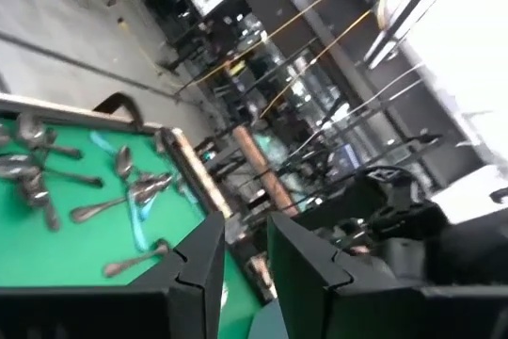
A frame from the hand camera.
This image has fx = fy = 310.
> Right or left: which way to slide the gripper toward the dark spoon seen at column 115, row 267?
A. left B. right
A. left
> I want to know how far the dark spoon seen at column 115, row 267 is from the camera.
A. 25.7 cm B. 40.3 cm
B. 40.3 cm
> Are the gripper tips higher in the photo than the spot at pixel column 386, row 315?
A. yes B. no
A. yes
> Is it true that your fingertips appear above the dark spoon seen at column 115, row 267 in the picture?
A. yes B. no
A. yes
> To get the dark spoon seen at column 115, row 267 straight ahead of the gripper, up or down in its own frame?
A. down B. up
A. down
